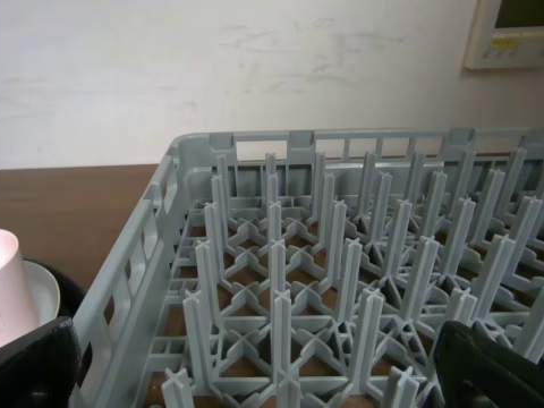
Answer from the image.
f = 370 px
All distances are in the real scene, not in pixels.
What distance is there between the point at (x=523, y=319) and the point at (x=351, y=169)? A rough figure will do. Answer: 232 mm
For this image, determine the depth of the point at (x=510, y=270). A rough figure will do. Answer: 346 mm
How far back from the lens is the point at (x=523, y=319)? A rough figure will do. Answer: 302 mm
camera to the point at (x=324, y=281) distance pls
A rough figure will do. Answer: 338 mm
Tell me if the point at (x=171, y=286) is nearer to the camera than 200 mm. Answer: no
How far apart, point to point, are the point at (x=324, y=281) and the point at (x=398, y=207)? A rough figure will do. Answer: 92 mm
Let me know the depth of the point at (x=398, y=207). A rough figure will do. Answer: 313 mm
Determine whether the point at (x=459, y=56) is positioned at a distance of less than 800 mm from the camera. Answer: yes
